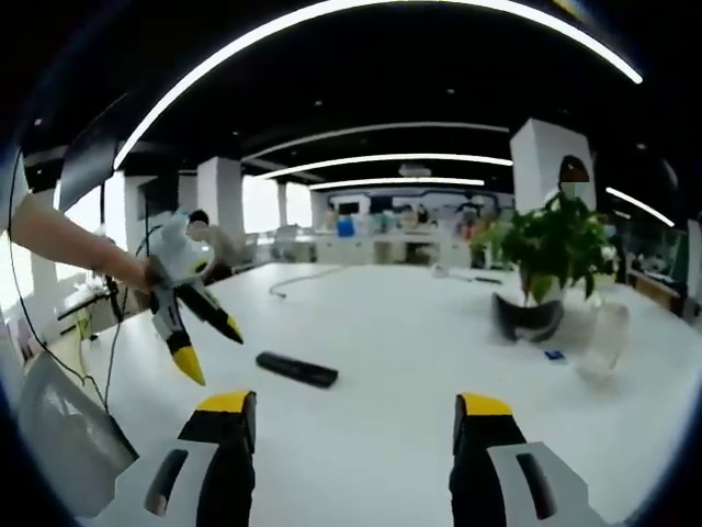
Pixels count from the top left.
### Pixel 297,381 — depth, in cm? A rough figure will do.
I'd say 33 cm.

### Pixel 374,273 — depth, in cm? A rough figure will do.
I'd say 101 cm.

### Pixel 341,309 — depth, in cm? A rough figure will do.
I'd say 62 cm.

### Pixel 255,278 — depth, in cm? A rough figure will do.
I'd say 101 cm.

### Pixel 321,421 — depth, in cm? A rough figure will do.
I'd say 25 cm.

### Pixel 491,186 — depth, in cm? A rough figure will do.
I'd say 412 cm.

